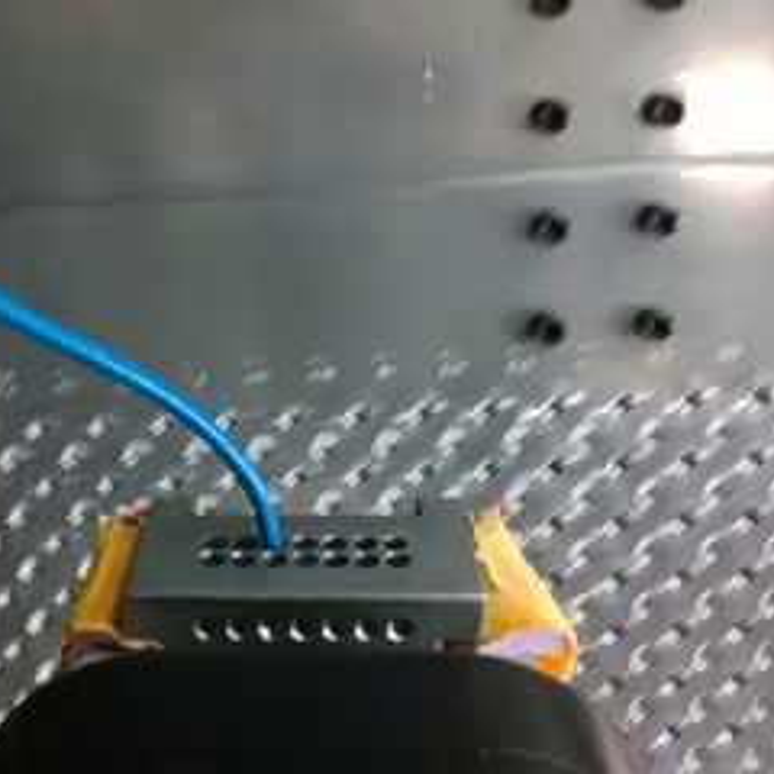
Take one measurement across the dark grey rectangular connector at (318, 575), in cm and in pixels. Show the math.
Real span ≈ 4.0 cm
Edges: (133, 578), (478, 573)
Apparent span = √((478 - 133)² + (578 - 573)²) = 345 px
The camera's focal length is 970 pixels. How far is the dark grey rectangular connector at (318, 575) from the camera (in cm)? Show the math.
Distance from the camera = focal length · real span / apparent span = 970 · 4.0 / 345 = 11.2 cm
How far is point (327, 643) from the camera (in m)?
0.110
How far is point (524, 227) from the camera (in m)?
0.278
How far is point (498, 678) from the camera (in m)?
0.083
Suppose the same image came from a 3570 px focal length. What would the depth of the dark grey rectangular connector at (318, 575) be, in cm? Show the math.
Distance from the camera = focal length · real span / apparent span = 3570 · 4.0 / 345 = 41.4 cm
